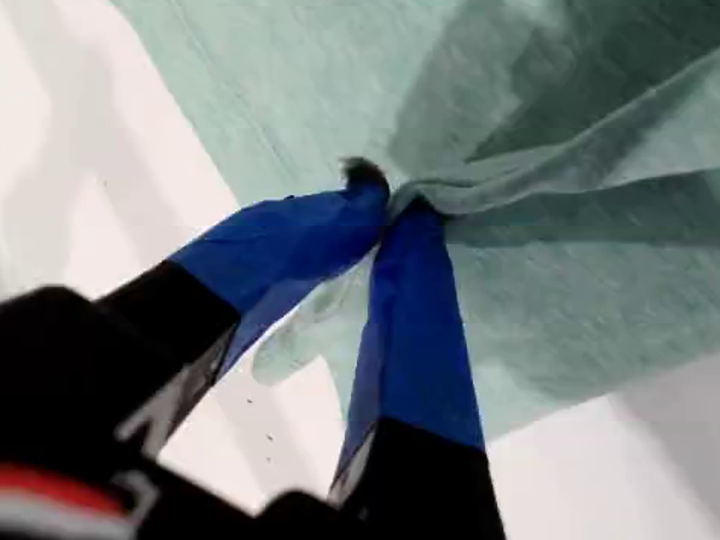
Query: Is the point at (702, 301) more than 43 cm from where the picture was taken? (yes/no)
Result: no
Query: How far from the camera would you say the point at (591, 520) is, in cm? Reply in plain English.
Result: The point at (591, 520) lies at roughly 22.2 cm from the camera.
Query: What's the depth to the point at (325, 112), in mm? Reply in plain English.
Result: Relative to the camera, the point at (325, 112) sits at a depth of 242 mm.
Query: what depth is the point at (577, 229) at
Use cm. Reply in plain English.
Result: The point at (577, 229) sits 19.1 cm from the camera.
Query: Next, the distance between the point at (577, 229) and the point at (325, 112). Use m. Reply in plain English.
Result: The segment joining the point at (577, 229) and the point at (325, 112) has a length of 0.093 m.
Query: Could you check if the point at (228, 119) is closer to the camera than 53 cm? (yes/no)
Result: yes
